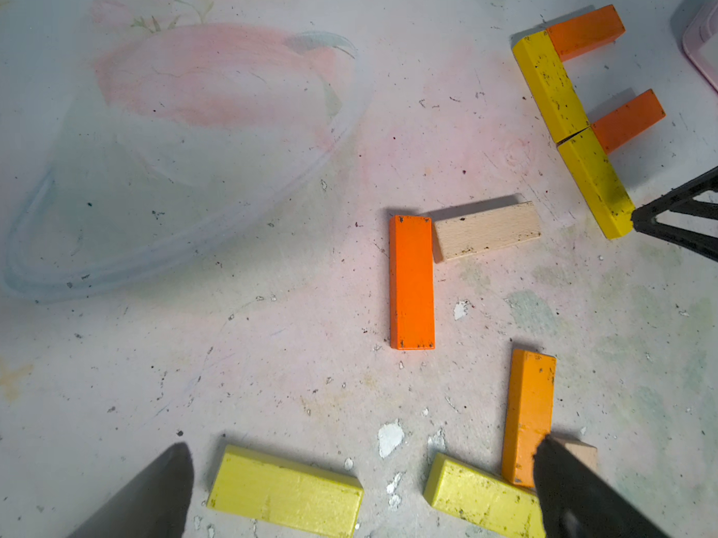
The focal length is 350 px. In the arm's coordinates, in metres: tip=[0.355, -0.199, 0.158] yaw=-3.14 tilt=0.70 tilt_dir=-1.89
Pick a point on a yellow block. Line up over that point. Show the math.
Yellow block: at (272, 489)
Going straight down, the gripper lands at: (308, 368)
Gap right in the image ≈ -0.021 m
Gap up in the image ≈ -0.063 m
Image right, in the arm's axes = (cos(yaw), sin(yaw)) = (cos(-3.14), sin(-3.14)) = (-1.000, -0.002)
Image up, in the arm's axes = (-sin(yaw), cos(yaw)) = (0.002, -1.000)
Move = gap right × image right + gap up × image up = -0.021 × (-1.000, -0.002) + (-0.063) × (0.002, -1.000) = (0.021, 0.063) m
Goal = tip + move = (0.355, -0.199) + (0.021, 0.063) = (0.376, -0.136) m
Distance to move = √(0.021² + 0.063²) = 0.066 m
Lined up before moving (within 0.02 m)? 0.066 ≥ 0.02, so no
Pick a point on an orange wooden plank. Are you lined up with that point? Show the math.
Orange wooden plank: at (534, 368)
Going straight down, the gripper lands at: (308, 368)
Gap right in the image ≈ 0.162 m
Gap up in the image ≈ -0.004 m
Image right, in the arm's axes = (cos(yaw), sin(yaw)) = (cos(-3.14), sin(-3.14)) = (-1.000, -0.002)
Image up, in the arm's axes = (-sin(yaw), cos(yaw)) = (0.002, -1.000)
Move = gap right × image right + gap up × image up = 0.162 × (-1.000, -0.002) + (-0.004) × (0.002, -1.000) = (-0.162, 0.004) m
Goal = tip + move = (0.355, -0.199) + (-0.162, 0.004) = (0.193, -0.195) m
Distance to move = √((-0.162)² + 0.004²) = 0.162 m
Lined up (within 0.02 m)? 0.162 ≥ 0.02, so no
